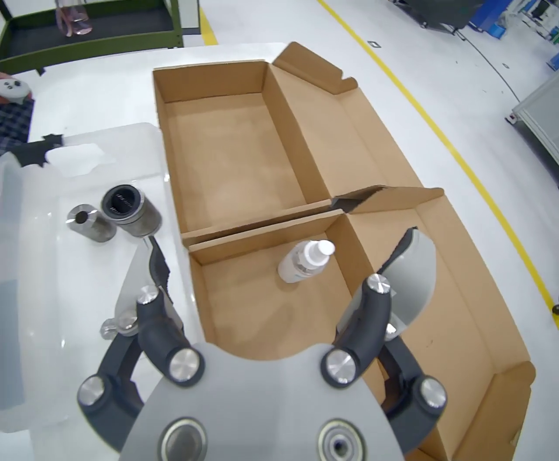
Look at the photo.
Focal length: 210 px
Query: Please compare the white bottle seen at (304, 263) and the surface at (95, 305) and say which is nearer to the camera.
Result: the white bottle seen at (304, 263)
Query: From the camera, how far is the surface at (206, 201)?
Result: roughly 0.343 m
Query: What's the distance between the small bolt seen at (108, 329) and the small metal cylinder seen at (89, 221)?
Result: roughly 0.135 m
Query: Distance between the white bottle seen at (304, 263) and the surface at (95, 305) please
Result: roughly 0.282 m
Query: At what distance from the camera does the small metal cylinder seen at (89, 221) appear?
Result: roughly 0.259 m
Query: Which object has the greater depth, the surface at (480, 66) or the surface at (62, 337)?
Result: the surface at (480, 66)
